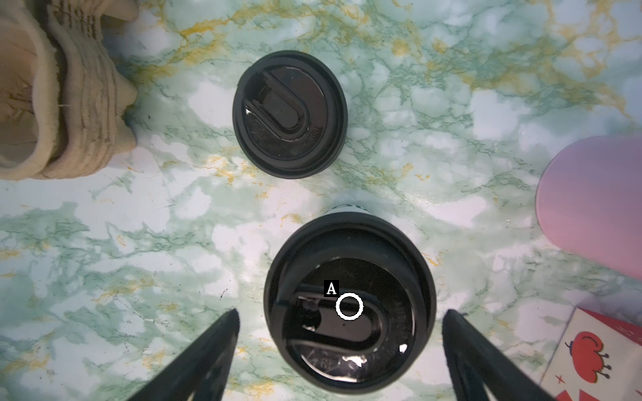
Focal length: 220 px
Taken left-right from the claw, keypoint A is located 0.6 cm right.
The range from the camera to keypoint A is 10.2 cm.
